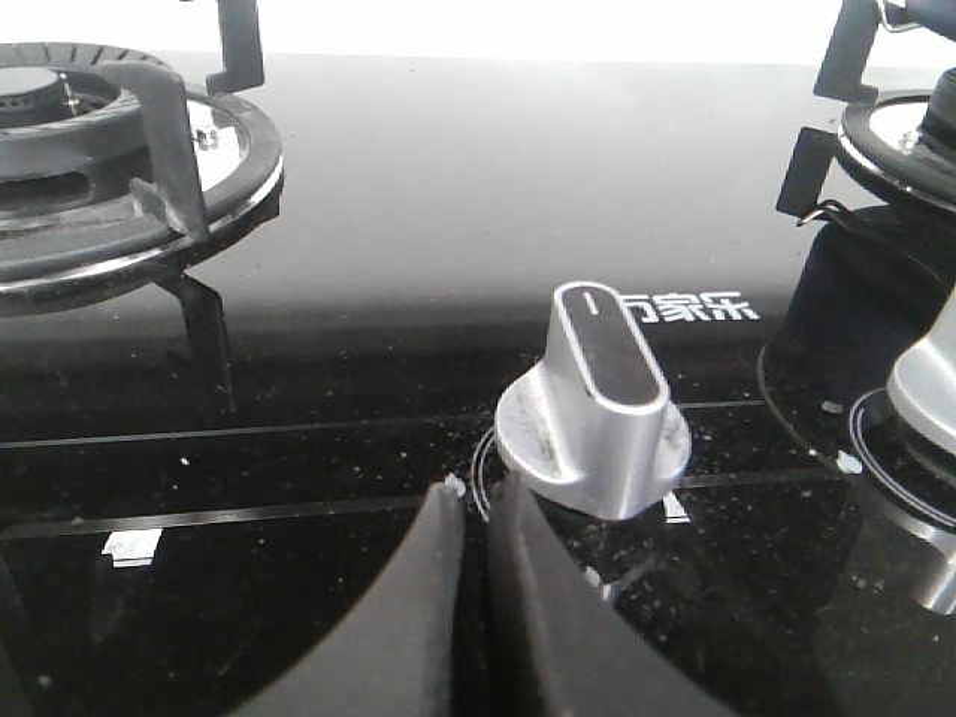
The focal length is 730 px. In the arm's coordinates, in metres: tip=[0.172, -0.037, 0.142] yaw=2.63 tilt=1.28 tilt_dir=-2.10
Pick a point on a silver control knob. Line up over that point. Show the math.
Silver control knob: pixel (592, 432)
Spot straight below the gripper: (461, 648)
Error right in the image ≈ 0.023 m
Error up in the image ≈ 0.028 m
Image right, in the arm's axes = (cos(yaw), sin(yaw)) = (cos(2.63), sin(2.63)) = (-0.872, 0.490)
Image up, in the arm's axes = (-sin(yaw), cos(yaw)) = (-0.490, -0.872)
Move = error right · image right + error up · image up = 0.023 · (-0.872, 0.490) + 0.028 · (-0.490, -0.872) = (-0.034, -0.013) m
New position = tip + move = (0.172, -0.037) + (-0.034, -0.013) = (0.138, -0.050) m
Distance to move = √((-0.034)² + (-0.013)²) = 0.036 m
Already lined up (within 0.02 m)? 0.036 ≥ 0.02, so no
